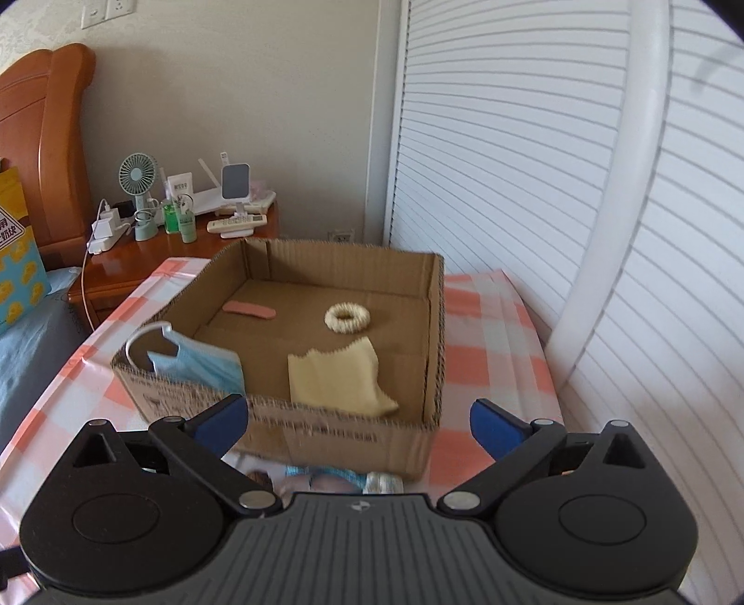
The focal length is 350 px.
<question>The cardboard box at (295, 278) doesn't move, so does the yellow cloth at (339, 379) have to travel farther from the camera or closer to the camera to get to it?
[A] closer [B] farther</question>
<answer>[B]</answer>
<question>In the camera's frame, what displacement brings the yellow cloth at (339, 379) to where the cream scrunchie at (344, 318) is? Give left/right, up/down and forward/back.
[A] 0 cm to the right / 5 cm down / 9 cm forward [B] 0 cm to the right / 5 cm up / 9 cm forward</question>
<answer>[B]</answer>
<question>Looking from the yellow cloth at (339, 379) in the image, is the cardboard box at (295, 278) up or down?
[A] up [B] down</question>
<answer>[A]</answer>
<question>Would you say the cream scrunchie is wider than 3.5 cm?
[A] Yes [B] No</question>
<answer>[A]</answer>
